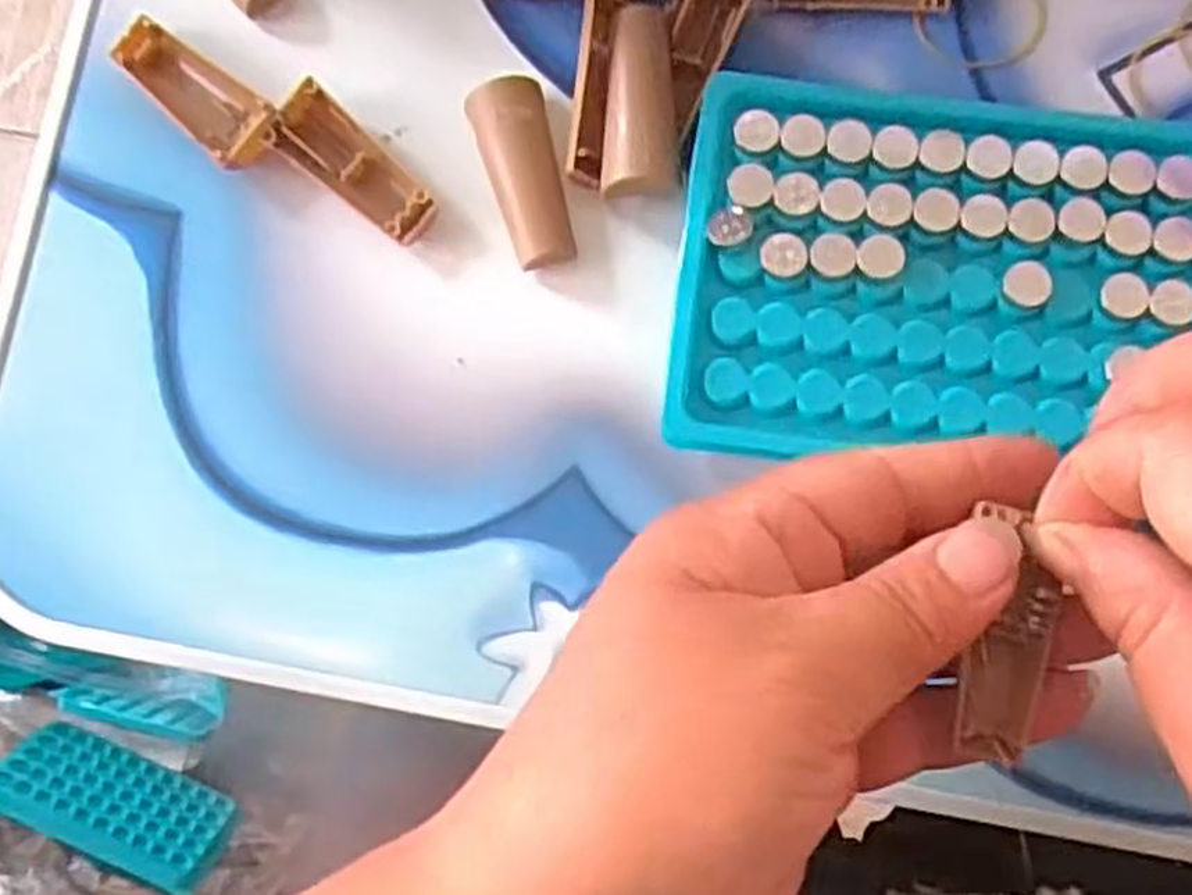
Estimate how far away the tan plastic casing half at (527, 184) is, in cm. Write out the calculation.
Opposite edges: (498, 76), (539, 268)
True size ~ 5.2 cm
Size in pixels = sqrt((539 - 498)**2 + (268 - 76)**2) = 196 px
Focal length ~ 1080 px
Depth = focal length * true size / size in pixels = 1080 * 5.2 / 196 = 28.7 cm
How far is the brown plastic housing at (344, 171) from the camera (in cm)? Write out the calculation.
Opposite edges: (282, 103), (421, 236)
True size ~ 5.2 cm
Size in pixels = sqrt((421 - 282)**2 + (236 - 103)**2) = 192 px
Depth = focal length * true size / size in pixels = 1080 * 5.2 / 192 = 29.2 cm
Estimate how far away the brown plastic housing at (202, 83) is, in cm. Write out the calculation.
Opposite edges: (116, 41), (265, 151)
True size ~ 5.1 cm
Size in pixels = sqrt((265 - 116)**2 + (151 - 41)**2) = 185 px
Depth = focal length * true size / size in pixels = 1080 * 5.1 / 185 = 29.8 cm
